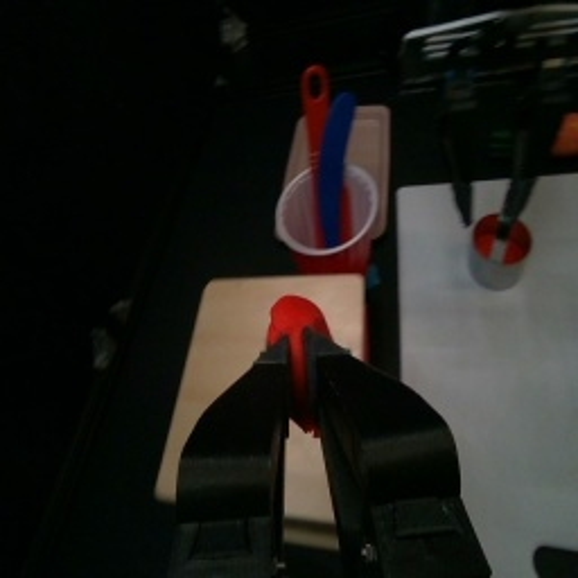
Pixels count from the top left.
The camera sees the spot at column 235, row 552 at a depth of 2.6 in.
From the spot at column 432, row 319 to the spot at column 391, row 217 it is 5.0 in.
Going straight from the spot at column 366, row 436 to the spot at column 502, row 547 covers 11.9 in.
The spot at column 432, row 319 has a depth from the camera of 15.4 in.
